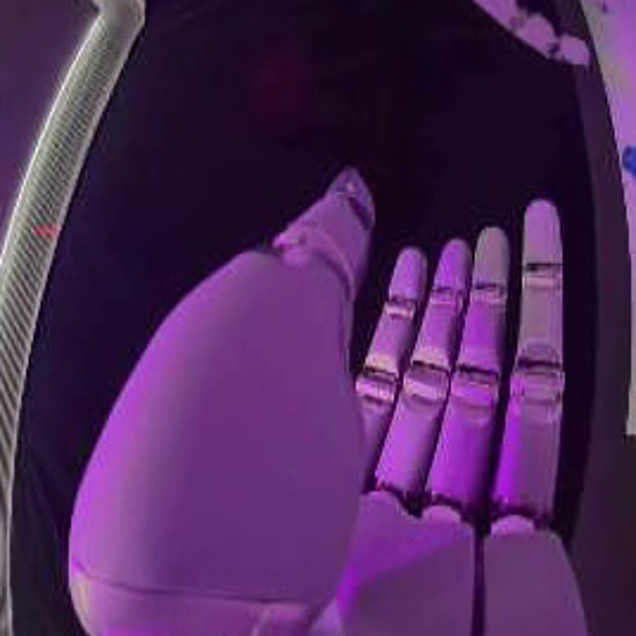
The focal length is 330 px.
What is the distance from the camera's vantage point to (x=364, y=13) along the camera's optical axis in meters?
0.713

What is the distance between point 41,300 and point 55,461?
51.1cm

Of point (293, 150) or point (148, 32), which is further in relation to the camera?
point (148, 32)

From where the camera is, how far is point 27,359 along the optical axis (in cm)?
90.9

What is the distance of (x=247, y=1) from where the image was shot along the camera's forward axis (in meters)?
0.912

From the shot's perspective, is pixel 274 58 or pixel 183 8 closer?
pixel 274 58

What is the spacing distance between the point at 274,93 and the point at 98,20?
1.327 m

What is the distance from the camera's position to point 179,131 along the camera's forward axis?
0.858 meters

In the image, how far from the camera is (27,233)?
3.012ft

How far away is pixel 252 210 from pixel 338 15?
52.7 cm

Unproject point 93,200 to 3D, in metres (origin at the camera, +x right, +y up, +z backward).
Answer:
(-0.809, 0.335, -0.959)

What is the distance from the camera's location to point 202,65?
90.3cm

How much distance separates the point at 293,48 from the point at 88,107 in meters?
0.999

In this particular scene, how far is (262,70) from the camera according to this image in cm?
79.3

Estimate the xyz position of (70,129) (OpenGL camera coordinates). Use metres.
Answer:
(-1.053, 0.637, -1.025)

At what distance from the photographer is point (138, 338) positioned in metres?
0.734

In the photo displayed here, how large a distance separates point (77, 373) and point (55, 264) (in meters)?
0.448

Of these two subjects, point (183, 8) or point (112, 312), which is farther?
point (183, 8)

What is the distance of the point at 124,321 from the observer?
76.5cm

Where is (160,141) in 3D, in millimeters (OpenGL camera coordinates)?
(-498, 447, -883)

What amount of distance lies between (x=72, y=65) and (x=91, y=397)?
1.297 m
